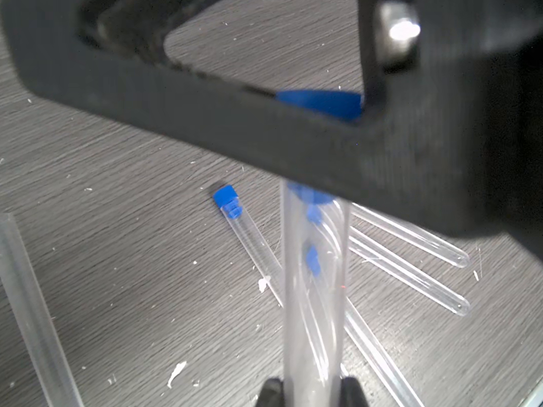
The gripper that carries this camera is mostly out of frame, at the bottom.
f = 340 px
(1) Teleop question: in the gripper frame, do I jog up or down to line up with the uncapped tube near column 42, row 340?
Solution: Down.
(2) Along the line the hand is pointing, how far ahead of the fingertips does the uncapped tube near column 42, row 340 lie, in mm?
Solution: 82mm.
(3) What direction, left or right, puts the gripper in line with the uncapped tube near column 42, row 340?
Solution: Left.
